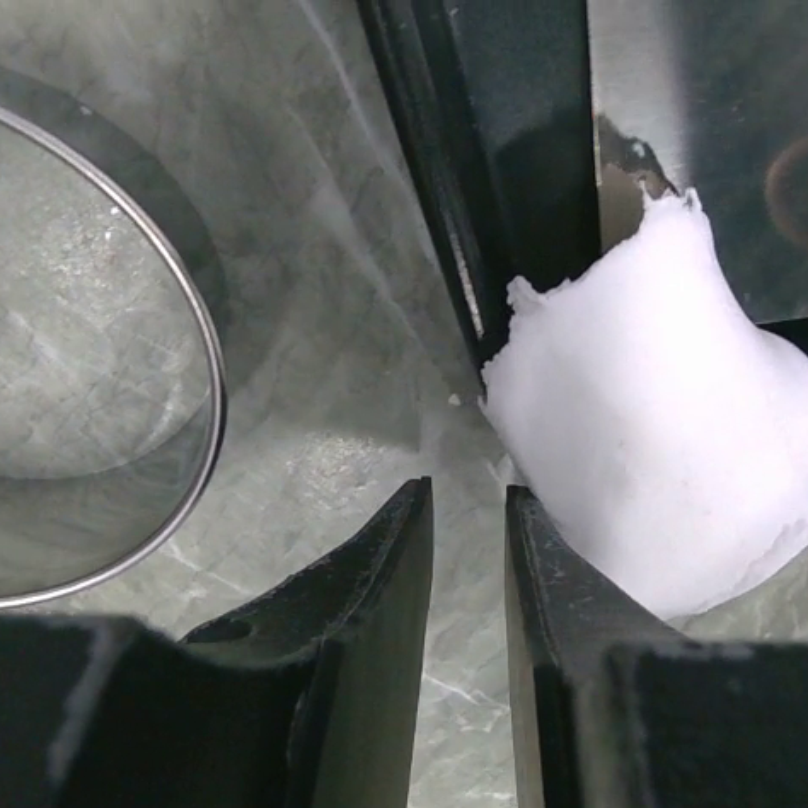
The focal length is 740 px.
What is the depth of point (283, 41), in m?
0.121
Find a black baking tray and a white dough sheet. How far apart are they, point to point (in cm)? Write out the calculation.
Black baking tray: at (479, 58), depth ≈ 12.6 cm
White dough sheet: at (660, 408), depth ≈ 13.0 cm
Gap across the image ≈ 6.8 cm
Depth gap = 13.0 - 12.6 = 0.4 cm
Distance = √(gap across the image² + depth gap²) = √(6.8² + 0.4²) = 6.8 cm
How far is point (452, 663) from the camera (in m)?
0.197
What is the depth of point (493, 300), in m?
0.145
